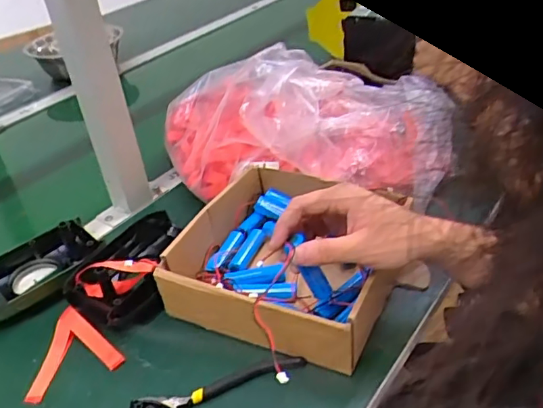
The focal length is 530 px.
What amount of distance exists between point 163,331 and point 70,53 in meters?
0.320

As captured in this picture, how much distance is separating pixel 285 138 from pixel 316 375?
0.286 metres

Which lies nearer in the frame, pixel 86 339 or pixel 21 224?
pixel 86 339

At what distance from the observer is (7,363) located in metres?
0.528

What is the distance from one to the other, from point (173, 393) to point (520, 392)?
424 millimetres

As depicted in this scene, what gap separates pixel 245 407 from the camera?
18.34 inches

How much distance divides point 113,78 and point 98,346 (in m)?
0.306

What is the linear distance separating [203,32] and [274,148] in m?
0.719

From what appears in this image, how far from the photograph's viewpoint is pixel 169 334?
528 millimetres

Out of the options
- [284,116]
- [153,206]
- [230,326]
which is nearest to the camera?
[230,326]

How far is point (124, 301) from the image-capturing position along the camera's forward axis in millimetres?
525

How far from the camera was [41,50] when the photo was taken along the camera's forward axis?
1096 mm

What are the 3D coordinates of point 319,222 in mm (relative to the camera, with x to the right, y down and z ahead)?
(44, 18, 487)

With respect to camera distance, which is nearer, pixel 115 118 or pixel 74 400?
pixel 74 400

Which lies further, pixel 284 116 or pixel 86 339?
pixel 284 116

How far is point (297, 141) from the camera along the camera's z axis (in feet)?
2.114

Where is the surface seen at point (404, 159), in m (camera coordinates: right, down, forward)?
(0.162, -0.055, 0.642)

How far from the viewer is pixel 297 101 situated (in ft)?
2.024

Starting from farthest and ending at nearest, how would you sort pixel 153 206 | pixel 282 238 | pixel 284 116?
1. pixel 153 206
2. pixel 284 116
3. pixel 282 238

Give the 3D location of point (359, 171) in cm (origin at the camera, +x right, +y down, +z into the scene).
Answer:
(10.6, -3.9, 63.5)

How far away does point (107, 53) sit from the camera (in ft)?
1.989

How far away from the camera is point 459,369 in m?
0.639

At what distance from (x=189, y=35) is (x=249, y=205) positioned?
706 millimetres
